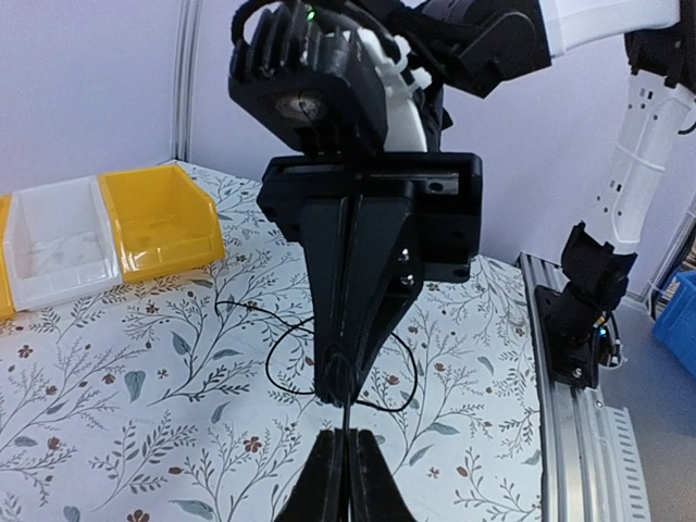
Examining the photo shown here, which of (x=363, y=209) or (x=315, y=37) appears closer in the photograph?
(x=315, y=37)

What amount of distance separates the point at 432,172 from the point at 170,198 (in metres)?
0.436

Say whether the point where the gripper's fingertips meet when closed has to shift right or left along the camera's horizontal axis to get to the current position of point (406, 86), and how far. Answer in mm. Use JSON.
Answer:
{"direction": "right", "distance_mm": 21}

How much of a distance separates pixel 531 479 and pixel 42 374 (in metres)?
0.436

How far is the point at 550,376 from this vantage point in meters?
0.363

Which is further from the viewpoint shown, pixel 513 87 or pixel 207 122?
pixel 207 122

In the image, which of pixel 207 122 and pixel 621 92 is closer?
pixel 621 92

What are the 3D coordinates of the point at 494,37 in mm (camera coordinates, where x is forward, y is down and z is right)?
(169, -120, 82)

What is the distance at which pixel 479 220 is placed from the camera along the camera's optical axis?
15.4 centimetres

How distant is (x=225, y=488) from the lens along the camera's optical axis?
21.4 cm

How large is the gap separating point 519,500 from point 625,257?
275mm

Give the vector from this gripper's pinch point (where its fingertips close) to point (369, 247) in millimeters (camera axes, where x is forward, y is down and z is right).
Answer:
(43, -55, 9)

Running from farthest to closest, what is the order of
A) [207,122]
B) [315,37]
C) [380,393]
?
[207,122] → [380,393] → [315,37]

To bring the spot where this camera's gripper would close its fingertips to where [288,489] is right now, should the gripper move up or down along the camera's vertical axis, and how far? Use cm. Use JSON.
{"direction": "down", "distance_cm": 11.3}

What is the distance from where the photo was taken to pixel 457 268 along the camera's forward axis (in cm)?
17.4

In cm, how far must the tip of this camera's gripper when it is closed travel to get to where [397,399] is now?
23.7

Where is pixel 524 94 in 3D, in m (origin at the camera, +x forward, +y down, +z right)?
(0.506, -0.258, 0.287)

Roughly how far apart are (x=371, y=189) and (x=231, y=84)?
0.243ft

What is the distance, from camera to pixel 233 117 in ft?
2.266

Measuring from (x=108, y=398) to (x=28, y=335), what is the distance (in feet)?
0.409

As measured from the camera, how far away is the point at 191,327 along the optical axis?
0.338m

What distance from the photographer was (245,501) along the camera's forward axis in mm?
209

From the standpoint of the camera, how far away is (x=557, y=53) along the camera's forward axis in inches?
7.51

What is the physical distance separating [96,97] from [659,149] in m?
0.780

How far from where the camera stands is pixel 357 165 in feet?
0.514

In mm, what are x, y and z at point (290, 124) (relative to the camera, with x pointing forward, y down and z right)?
(106, -40, -16)

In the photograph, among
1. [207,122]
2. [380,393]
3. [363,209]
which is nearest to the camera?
[363,209]
